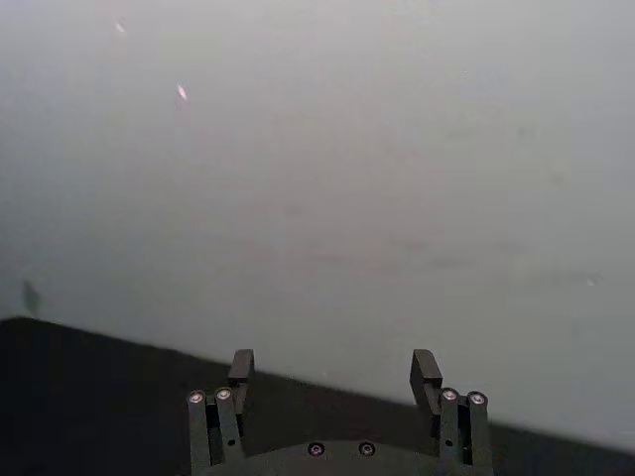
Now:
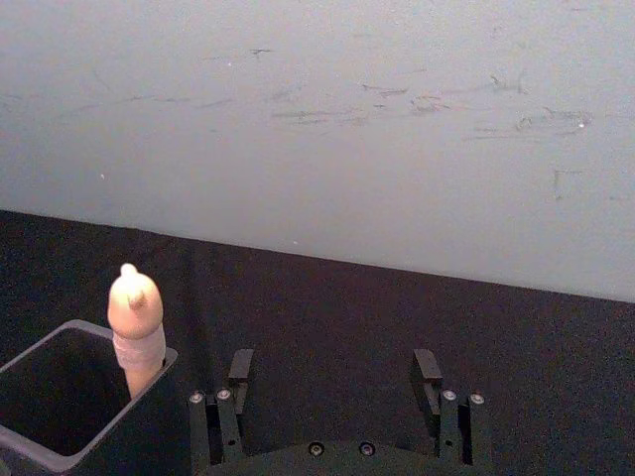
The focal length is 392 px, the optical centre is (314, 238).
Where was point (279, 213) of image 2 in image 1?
[309, 345]
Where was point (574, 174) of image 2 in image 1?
[591, 327]
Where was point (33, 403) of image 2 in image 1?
out of view
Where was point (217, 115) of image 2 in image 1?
[255, 257]
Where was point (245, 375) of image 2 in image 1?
on the gripper
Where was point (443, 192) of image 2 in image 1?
[464, 336]
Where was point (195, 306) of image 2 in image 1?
hidden
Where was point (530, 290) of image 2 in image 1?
[563, 439]
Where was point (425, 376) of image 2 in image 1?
on the gripper
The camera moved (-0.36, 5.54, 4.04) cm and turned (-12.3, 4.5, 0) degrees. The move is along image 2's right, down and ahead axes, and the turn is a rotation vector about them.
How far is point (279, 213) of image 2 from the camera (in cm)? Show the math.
Same point in image 1: (309, 345)
Lens distortion: small
Without the rotation = (309, 345) rotated by (12.3, -4.5, 0) degrees = (279, 259)
Shift in y = 259 - 213 = 46 px
Pixels from centre = 259 - 238 = 21 px
Depth = (focal length · move down - pixels from centre · move ahead) / shift = (392 · 5.54 - 21 · 4.04) / 46 = (2171.68 - 84.84) / 46 = 2086.84 / 46 = 45.4 cm
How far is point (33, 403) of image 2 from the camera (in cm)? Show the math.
Same point in image 1: out of view, so can't triangulate
Estimated depth ≈ 15.9 cm
